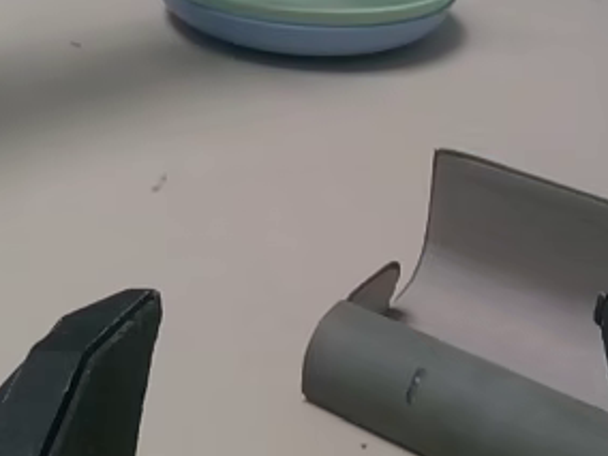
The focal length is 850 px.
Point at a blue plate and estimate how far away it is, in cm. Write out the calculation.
Position in the image: (290, 39)
Endpoints: (169, 12), (422, 36)
Span in pixels = √((422 − 169)² + (36 − 12)²) = 254 px
Real span ≈ 14.7 cm
Distance from the camera = focal length × real span / span in pixels = 850 × 14.7 / 254 = 49.2 cm
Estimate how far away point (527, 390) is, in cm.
22.0
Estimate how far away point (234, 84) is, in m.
0.436
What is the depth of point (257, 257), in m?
0.308
